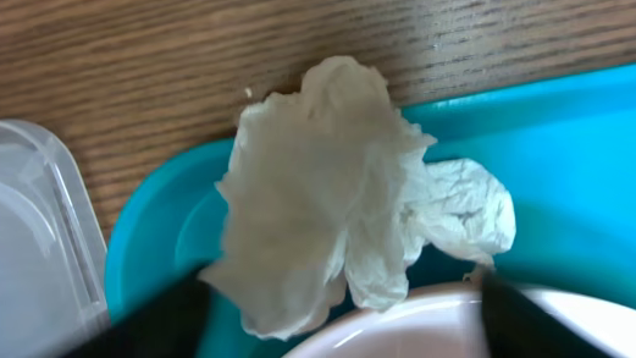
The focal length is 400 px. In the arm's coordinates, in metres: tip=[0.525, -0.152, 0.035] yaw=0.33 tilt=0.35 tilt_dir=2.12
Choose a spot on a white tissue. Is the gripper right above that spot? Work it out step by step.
White tissue: pixel (341, 204)
Spot straight below the gripper: (347, 255)
Gap right in the image: about -0.002 m
Gap up in the image: about 0.015 m
Image right, in the arm's axes = (cos(yaw), sin(yaw)) = (cos(0.33), sin(0.33)) = (0.946, 0.324)
Image up, in the arm's axes = (-sin(yaw), cos(yaw)) = (-0.324, 0.946)
Move = gap right * image right + gap up * image up = -0.002 * (0.946, 0.324) + 0.015 * (-0.324, 0.946) = (-0.007, 0.014) m
New position = tip + move = (0.525, -0.152) + (-0.007, 0.014) = (0.518, -0.138) m
Length of the move = sqrt((-0.007)^2 + 0.014^2) = 0.016 m
Lined up (within 0.02 m)? 0.016 < 0.02, so yes
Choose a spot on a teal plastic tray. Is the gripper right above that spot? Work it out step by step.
Teal plastic tray: pixel (604, 144)
Spot straight below the gripper: (347, 255)
Gap right in the image: about 0.079 m
Gap up in the image: about 0.029 m
Image right, in the arm's axes = (cos(yaw), sin(yaw)) = (cos(0.33), sin(0.33)) = (0.946, 0.324)
Image up, in the arm's axes = (-sin(yaw), cos(yaw)) = (-0.324, 0.946)
Move = gap right * image right + gap up * image up = 0.079 * (0.946, 0.324) + 0.029 * (-0.324, 0.946) = (0.065, 0.053) m
New position = tip + move = (0.525, -0.152) + (0.065, 0.053) = (0.590, -0.099) m
Length of the move = sqrt(0.065^2 + 0.053^2) = 0.084 m
Lined up (within 0.02 m)? 0.084 >= 0.02, so no
